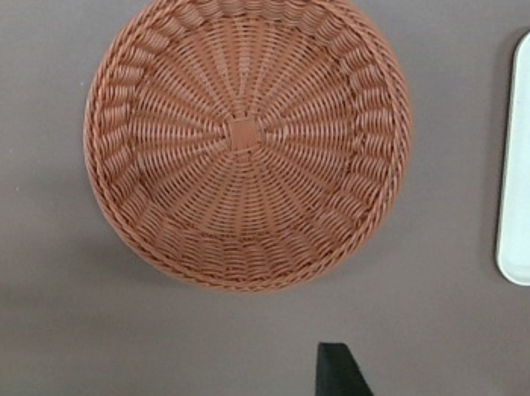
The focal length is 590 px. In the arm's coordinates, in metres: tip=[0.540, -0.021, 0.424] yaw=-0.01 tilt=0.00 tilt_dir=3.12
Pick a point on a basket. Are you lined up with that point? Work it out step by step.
Basket: pixel (246, 127)
Spot straight below the gripper: (178, 147)
Error right in the picture ~ 0.065 m
Error up in the picture ~ 0.018 m
Picture right, in the arm's axes = (cos(yaw), sin(yaw)) = (cos(-0.01), sin(-0.01)) = (1.000, -0.010)
Picture up, in the arm's axes = (-sin(yaw), cos(yaw)) = (0.010, 1.000)
Move = error right * picture right + error up * picture up = 0.065 * (1.000, -0.010) + 0.018 * (0.010, 1.000) = (0.065, 0.017) m
New position = tip + move = (0.540, -0.021) + (0.065, 0.017) = (0.605, -0.004) m
Distance to move = sqrt(0.065**2 + 0.017**2) = 0.067 m
Lined up (within 0.02 m)? 0.067 >= 0.02, so no
